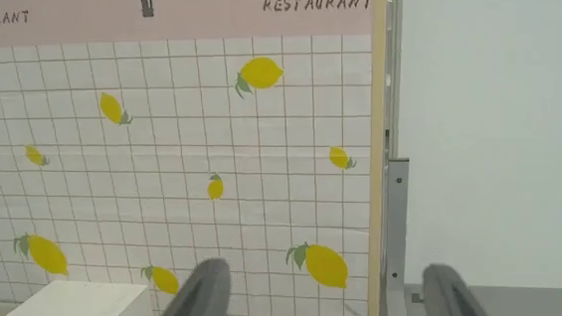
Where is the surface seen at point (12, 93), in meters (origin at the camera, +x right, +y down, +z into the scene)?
(-0.499, -0.116, 0.969)

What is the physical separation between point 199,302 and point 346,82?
2.521ft

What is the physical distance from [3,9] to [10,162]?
0.931 ft

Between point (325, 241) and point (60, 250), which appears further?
point (60, 250)

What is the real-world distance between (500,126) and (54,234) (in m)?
0.930

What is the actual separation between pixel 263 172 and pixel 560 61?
0.593 m

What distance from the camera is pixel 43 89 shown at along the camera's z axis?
954 millimetres

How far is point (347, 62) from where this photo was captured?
0.831m

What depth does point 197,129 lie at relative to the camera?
2.987 feet

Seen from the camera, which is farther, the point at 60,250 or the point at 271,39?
the point at 60,250

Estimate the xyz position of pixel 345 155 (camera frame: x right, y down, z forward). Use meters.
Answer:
(0.114, -0.003, 0.864)

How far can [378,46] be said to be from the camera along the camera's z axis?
2.687ft

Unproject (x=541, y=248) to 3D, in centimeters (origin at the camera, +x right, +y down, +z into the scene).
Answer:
(55.7, 19.2, 100.4)

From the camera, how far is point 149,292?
1014 millimetres

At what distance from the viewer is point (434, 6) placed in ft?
3.120

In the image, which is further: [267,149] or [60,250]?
[60,250]

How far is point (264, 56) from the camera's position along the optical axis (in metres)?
0.857

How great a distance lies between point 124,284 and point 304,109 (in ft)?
1.740

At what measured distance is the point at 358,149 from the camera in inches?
33.75

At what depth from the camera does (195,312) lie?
9.2cm

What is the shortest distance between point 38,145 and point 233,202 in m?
0.396
